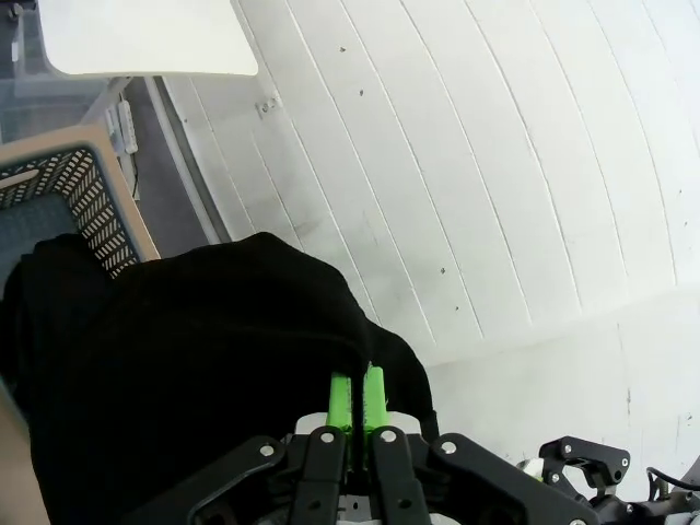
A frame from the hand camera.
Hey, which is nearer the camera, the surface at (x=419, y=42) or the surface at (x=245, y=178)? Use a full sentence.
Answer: Of the surface at (x=419, y=42) and the surface at (x=245, y=178), nearest the camera position is the surface at (x=419, y=42).
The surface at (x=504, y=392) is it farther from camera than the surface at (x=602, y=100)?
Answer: yes
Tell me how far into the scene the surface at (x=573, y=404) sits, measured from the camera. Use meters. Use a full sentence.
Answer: In this image, the depth of the surface at (x=573, y=404) is roughly 1.36 m.
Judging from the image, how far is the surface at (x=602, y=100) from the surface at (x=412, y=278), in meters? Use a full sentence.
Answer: Going straight from the surface at (x=602, y=100) to the surface at (x=412, y=278) covers 0.94 m.
